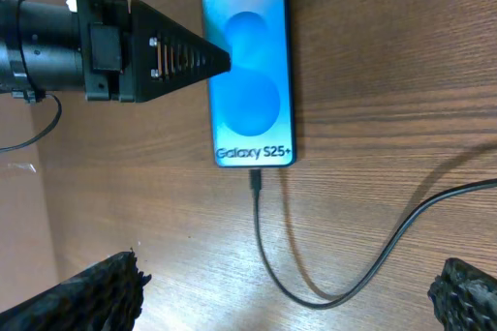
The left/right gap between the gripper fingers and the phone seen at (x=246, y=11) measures 4.0 centimeters left.
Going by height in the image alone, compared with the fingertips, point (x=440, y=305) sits lower.
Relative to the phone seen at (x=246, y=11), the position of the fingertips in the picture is lower.
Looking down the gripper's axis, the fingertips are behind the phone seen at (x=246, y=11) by 21.8 centimeters.
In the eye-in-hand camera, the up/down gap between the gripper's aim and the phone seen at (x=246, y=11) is 7.3 centimeters up.
